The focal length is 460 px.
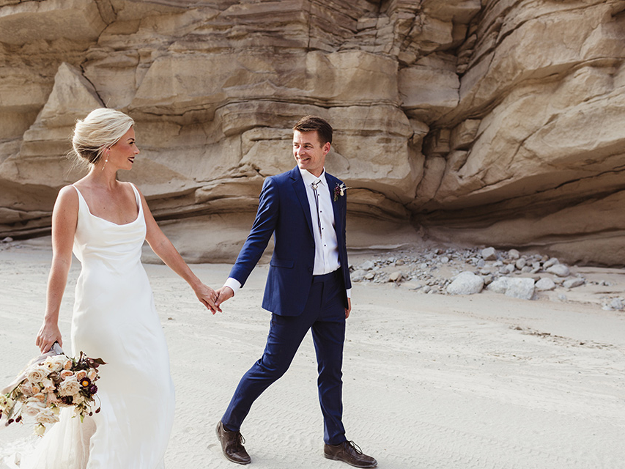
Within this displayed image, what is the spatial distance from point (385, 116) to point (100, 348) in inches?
345

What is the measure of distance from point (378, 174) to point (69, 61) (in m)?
7.52

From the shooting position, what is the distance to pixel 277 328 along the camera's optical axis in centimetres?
245

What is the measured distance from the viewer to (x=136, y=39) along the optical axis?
10.4m

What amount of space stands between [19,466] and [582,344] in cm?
479

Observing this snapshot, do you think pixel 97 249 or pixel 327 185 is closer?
pixel 97 249

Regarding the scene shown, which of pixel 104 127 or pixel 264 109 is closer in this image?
pixel 104 127

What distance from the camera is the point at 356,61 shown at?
9.64m

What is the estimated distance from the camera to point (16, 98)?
35.5 ft

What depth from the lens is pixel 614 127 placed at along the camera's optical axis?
24.4 feet

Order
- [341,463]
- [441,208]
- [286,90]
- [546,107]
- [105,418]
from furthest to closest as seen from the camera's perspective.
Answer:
[441,208]
[286,90]
[546,107]
[341,463]
[105,418]

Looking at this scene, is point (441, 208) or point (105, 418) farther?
point (441, 208)

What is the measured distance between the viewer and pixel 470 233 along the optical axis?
36.7ft

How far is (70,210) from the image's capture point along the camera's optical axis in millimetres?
1926

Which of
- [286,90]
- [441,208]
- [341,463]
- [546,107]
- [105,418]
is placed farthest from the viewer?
[441,208]

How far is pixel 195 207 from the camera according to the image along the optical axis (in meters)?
10.6

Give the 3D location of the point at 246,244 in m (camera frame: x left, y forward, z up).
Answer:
(0.36, 2.51, -0.05)

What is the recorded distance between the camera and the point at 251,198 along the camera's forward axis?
10146 mm

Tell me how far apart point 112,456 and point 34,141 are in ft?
35.3

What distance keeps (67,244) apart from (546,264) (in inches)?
340

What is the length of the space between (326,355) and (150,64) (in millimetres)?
9653

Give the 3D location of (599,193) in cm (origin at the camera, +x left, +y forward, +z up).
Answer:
(-566, 913, 82)

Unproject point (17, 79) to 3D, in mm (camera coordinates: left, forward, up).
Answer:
(6819, 10755, 3580)
